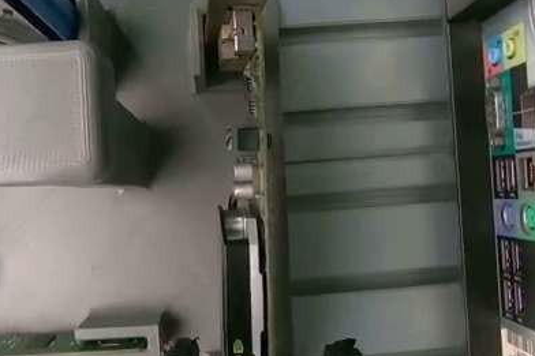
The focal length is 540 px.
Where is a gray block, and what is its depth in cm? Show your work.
Pixel: (34, 112)
Edges: (58, 42), (58, 184)
Size in the image = 184 - 42 = 142 px
True size ≈ 2.9 cm
Depth = focal length * true size / size in the image = 540 * 2.9 / 142 = 11.0 cm
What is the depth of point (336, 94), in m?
0.255
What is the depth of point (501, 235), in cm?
23.4
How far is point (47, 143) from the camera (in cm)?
10.8
